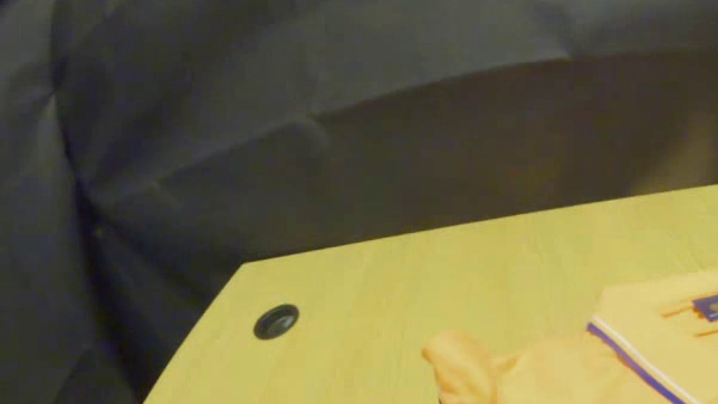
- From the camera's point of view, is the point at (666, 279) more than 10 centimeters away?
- Yes.
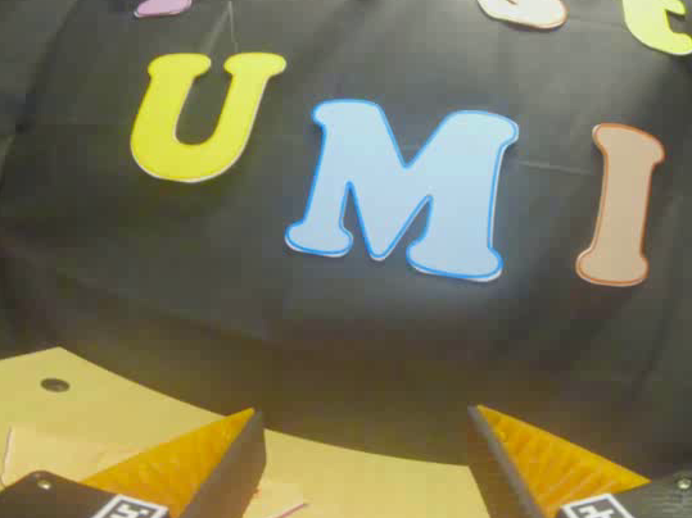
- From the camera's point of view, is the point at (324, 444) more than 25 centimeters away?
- Yes.
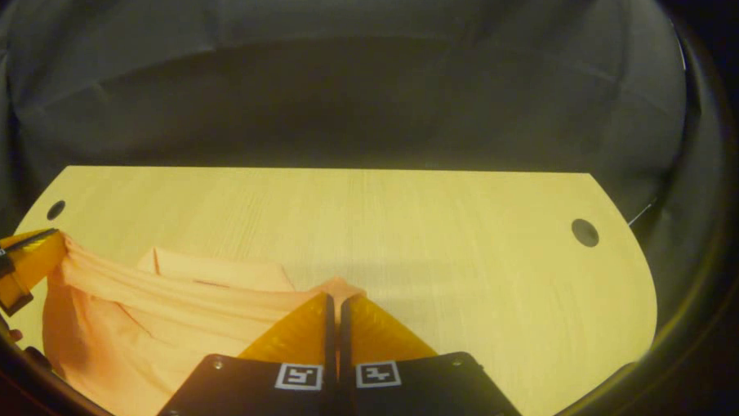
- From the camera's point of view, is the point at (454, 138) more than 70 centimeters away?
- No.
